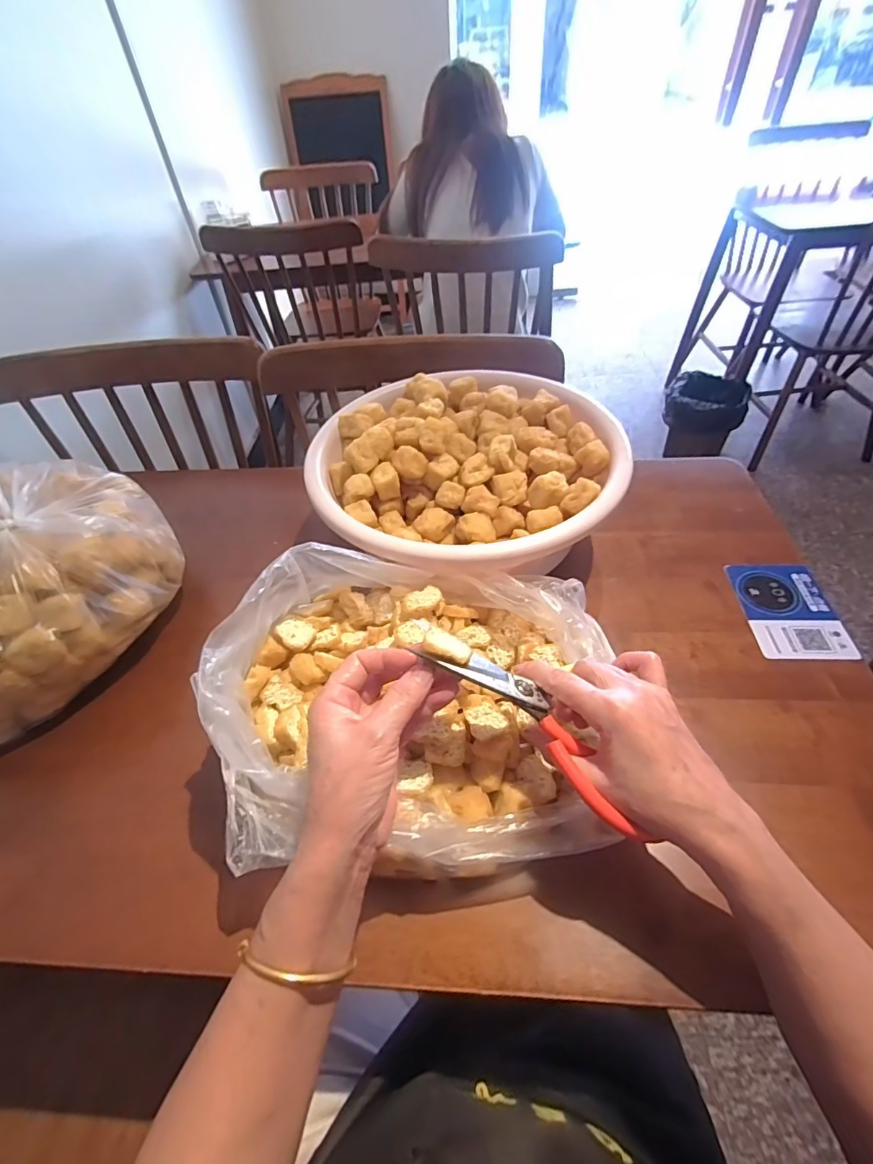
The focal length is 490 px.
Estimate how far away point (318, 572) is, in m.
0.31
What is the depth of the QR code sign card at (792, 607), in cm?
50.8
